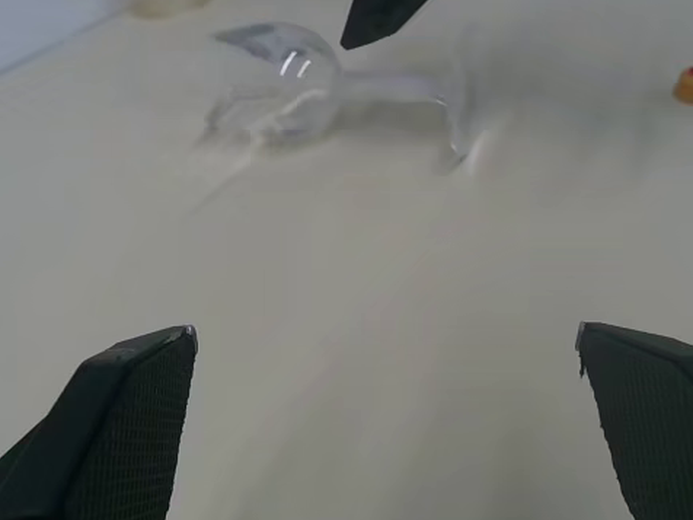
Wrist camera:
1. Quick one: depth of the surface at (312, 112)?
38.3 cm
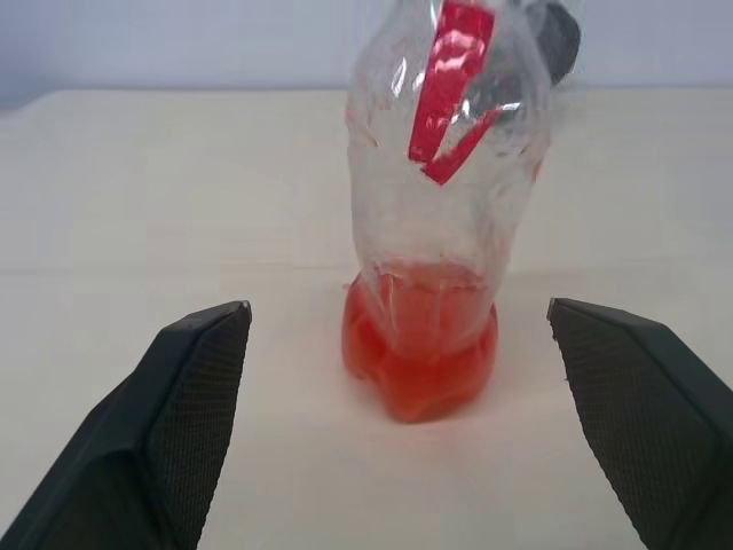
2. Quick one: depth of the surface at (584, 321)?
8.9 cm
